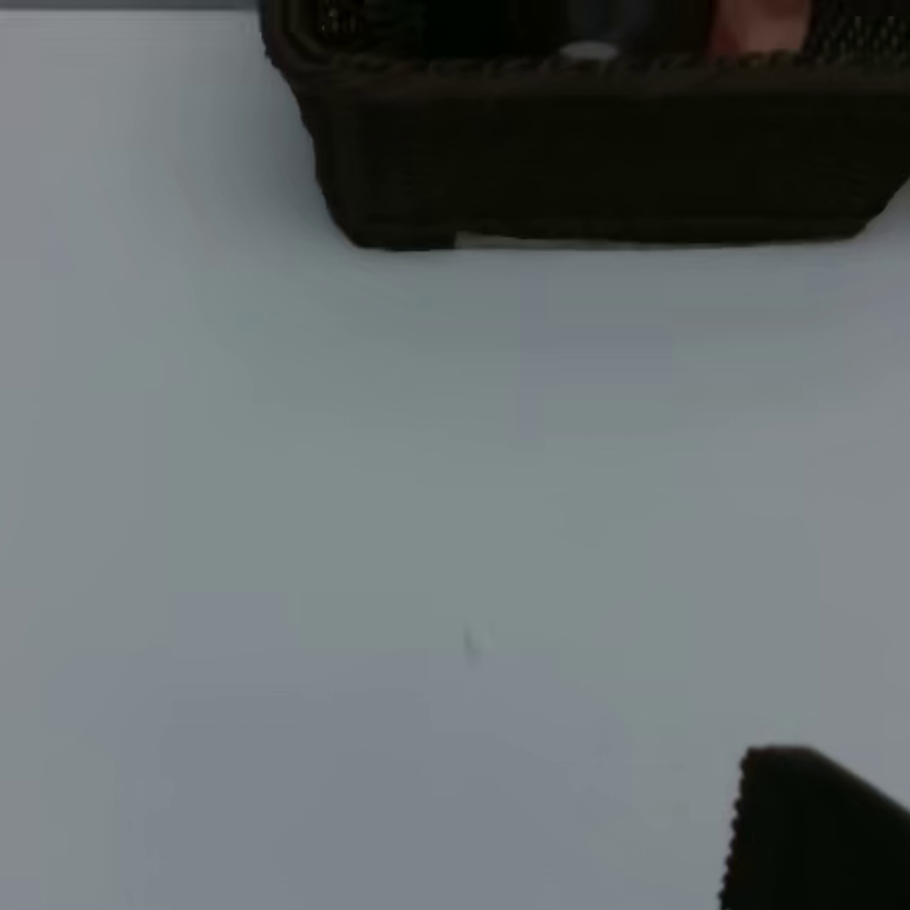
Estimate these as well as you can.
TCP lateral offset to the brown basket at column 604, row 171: right by 11.7 cm
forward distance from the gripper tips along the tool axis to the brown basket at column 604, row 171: 40.1 cm
